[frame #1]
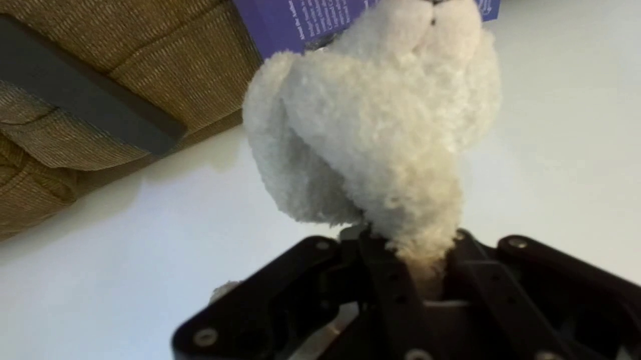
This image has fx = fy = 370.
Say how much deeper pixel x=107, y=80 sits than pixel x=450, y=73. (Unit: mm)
Pixel x=107, y=80 is 196 millimetres farther back.
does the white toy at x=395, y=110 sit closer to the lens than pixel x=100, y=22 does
Yes.
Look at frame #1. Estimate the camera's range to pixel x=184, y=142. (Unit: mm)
It's 492 millimetres away.
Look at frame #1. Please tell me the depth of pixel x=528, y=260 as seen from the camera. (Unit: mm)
Roughly 113 millimetres from the viewpoint.
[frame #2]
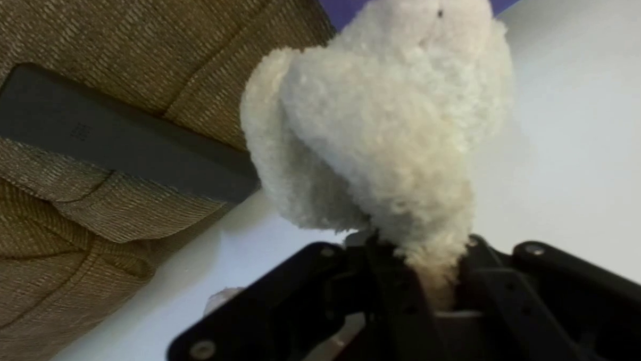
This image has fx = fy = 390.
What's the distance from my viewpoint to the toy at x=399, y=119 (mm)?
Looks like 112 millimetres.
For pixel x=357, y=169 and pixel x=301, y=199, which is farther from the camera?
It would be pixel x=301, y=199.
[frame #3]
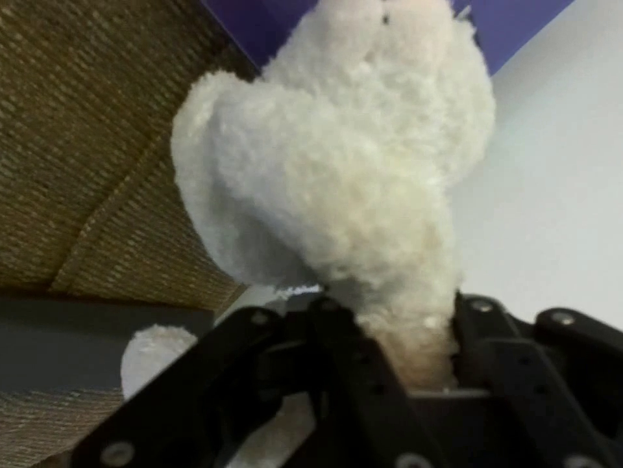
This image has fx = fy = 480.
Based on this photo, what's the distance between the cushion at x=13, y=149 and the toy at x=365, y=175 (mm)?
126 millimetres
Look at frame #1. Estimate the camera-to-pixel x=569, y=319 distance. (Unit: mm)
I'd estimate 104 millimetres.
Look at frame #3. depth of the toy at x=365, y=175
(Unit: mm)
Maybe 125 millimetres.
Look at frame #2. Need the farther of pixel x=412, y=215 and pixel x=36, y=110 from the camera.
I'd go with pixel x=36, y=110.
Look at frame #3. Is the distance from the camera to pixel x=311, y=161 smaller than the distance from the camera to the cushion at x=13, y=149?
Yes.
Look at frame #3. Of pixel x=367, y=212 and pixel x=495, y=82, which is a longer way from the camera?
Pixel x=495, y=82, I'd say.
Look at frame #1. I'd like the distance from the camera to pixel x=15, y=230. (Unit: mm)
430 millimetres.
